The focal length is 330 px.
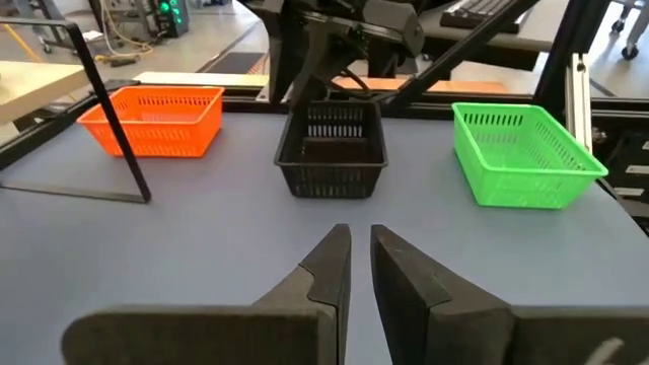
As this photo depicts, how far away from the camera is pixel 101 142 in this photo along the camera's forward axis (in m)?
0.411

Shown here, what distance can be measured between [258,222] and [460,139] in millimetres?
253

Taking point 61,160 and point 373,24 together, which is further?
point 61,160

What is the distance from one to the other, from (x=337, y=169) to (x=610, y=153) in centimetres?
45.7

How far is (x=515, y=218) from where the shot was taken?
1.109 feet

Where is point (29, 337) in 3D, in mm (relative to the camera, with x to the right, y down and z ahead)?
(-223, 114, 244)

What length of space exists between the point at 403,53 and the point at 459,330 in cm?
23.8

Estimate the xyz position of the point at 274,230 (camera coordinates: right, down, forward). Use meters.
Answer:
(-0.053, 0.045, 0.328)

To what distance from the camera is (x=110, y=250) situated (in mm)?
308

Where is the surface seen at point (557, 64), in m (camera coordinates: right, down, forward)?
(0.313, -0.165, 0.442)

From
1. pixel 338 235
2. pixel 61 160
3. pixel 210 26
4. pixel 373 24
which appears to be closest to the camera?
pixel 338 235

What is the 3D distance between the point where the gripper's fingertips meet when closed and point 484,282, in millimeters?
219

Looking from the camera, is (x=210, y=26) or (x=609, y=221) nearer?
(x=609, y=221)

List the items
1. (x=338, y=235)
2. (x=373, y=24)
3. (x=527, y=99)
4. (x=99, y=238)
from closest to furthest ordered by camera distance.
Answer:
(x=338, y=235)
(x=373, y=24)
(x=99, y=238)
(x=527, y=99)

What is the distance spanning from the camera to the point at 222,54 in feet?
10.907

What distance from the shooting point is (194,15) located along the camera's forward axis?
4614mm

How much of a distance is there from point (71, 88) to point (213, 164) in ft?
0.584

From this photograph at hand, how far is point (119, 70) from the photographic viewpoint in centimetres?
306.8

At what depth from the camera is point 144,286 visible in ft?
0.910

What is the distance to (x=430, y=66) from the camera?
1.529 ft

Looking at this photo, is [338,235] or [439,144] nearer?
[338,235]

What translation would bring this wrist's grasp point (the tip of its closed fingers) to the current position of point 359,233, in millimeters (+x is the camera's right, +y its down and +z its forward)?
(22, 28, 215)

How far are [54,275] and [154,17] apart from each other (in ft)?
14.253

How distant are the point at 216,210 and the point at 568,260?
1.134 feet

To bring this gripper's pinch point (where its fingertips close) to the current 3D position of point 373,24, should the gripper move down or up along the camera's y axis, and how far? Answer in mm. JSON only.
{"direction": "up", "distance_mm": 134}

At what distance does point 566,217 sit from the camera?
339 millimetres

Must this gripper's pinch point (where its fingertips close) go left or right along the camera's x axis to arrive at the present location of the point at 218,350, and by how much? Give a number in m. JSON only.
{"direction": "left", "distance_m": 0.022}
